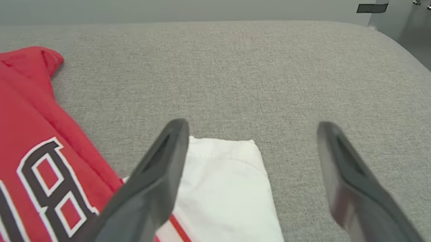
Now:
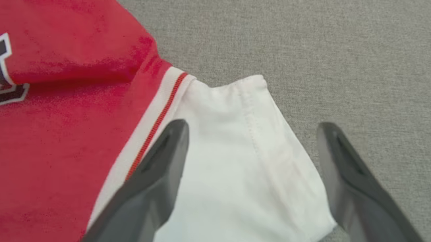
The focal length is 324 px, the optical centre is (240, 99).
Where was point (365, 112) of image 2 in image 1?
[302, 166]
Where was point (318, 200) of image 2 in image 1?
out of view
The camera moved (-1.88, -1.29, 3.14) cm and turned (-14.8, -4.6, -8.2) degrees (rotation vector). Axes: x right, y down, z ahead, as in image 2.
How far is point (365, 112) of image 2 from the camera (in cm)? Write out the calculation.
Match in image 1: (302, 166)
Lens distortion: small
Without the rotation = (302, 166) rotated by (14.8, 4.6, 8.2) degrees = (323, 92)
Shift in x = 323 - 365 = -42 px
Pixels from centre = 323 - 240 = 83 px
Depth = (focal length * move right - pixels from centre * move ahead) / shift = (324 * (-1.88) - 83 * 3.14) / (-42) = (-609.12 - 260.62) / (-42) = -869.74 / (-42) = 20.7 cm
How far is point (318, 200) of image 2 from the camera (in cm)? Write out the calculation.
Match in image 1: out of view, so can't triangulate
Depth by eye: about 16.8 cm
